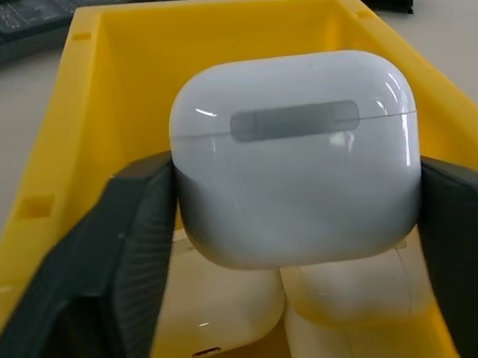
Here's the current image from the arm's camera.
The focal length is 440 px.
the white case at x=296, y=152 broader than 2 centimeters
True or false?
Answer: True.
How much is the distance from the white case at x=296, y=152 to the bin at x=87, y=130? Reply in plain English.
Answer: distance from the white case at x=296, y=152 to the bin at x=87, y=130 is roughly 7.2 centimeters
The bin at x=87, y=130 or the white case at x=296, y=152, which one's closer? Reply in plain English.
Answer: Out of the white case at x=296, y=152 and the bin at x=87, y=130, closest to the camera is the white case.
